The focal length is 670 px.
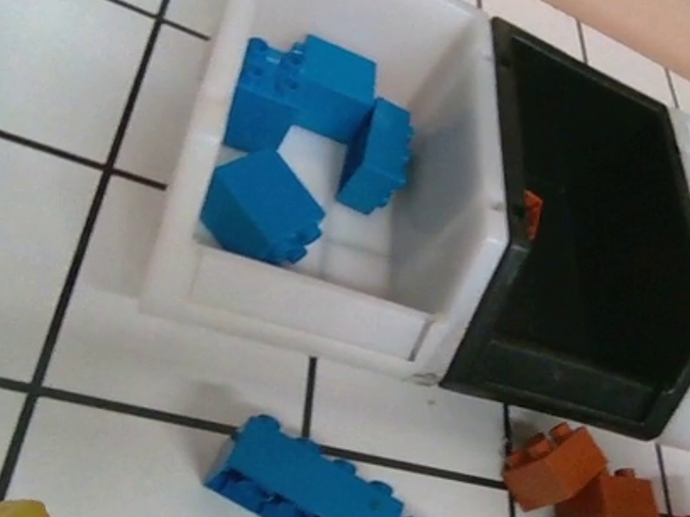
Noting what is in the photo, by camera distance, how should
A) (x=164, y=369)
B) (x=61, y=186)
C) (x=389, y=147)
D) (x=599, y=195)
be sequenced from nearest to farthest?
(x=164, y=369), (x=61, y=186), (x=389, y=147), (x=599, y=195)

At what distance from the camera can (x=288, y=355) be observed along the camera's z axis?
0.914 feet

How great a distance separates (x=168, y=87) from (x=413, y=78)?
0.405 feet

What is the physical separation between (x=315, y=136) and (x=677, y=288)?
193 mm

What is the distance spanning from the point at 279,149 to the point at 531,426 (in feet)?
0.60

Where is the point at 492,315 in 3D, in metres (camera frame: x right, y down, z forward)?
(0.058, 0.022, 0.261)

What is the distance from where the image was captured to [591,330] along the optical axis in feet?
1.17

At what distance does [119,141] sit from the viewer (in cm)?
29.6

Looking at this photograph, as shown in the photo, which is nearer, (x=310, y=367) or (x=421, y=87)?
(x=310, y=367)

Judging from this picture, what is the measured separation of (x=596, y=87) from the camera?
352 mm

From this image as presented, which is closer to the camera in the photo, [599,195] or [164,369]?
[164,369]

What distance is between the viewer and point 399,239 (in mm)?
324

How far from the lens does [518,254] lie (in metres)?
0.25

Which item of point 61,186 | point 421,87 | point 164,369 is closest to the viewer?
point 164,369

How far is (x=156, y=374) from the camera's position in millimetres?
250

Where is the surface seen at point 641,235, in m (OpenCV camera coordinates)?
(0.156, -0.012, 0.345)

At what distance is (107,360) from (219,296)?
0.161 ft

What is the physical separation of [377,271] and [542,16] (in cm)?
31.6

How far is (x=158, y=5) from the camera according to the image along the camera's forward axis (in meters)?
0.35

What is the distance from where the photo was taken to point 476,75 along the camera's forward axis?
0.31 metres

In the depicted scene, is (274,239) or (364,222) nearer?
(274,239)

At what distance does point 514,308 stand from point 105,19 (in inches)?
9.68

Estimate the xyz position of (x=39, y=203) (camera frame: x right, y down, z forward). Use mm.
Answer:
(-118, -21, 265)
